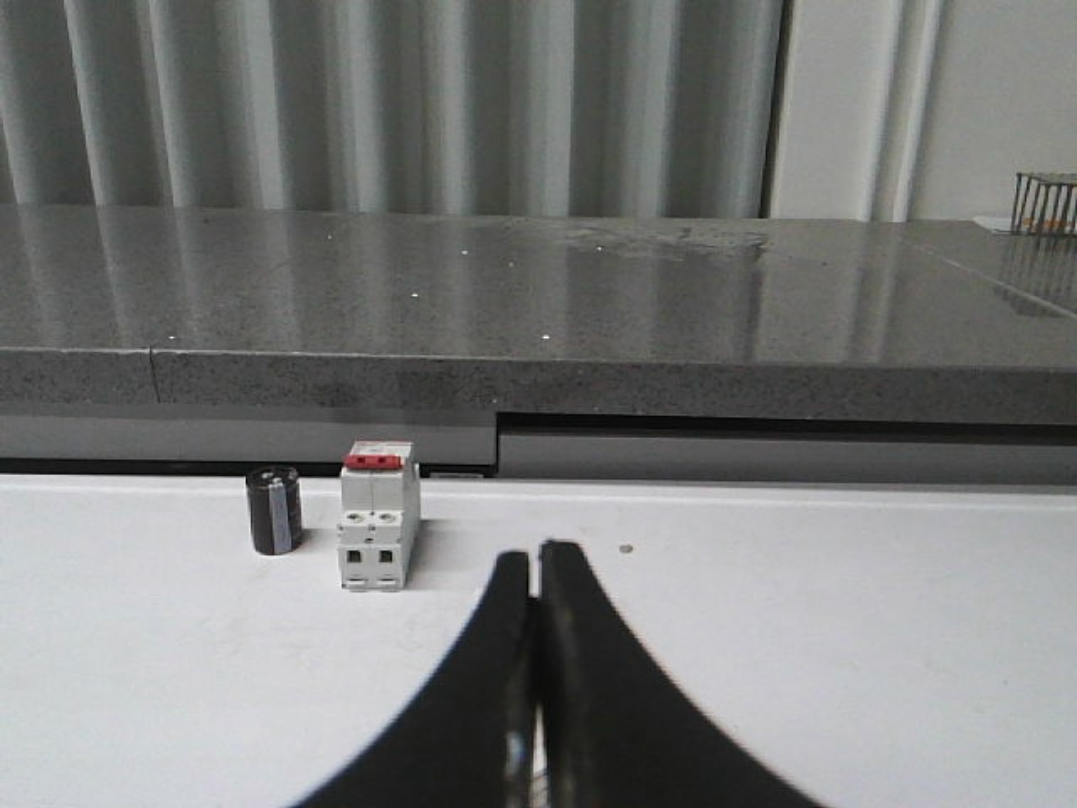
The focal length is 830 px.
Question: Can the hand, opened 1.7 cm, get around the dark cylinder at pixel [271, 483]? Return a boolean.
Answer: False

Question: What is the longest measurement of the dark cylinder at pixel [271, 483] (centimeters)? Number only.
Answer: 5.1

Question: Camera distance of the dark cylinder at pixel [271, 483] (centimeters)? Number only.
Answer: 47.7

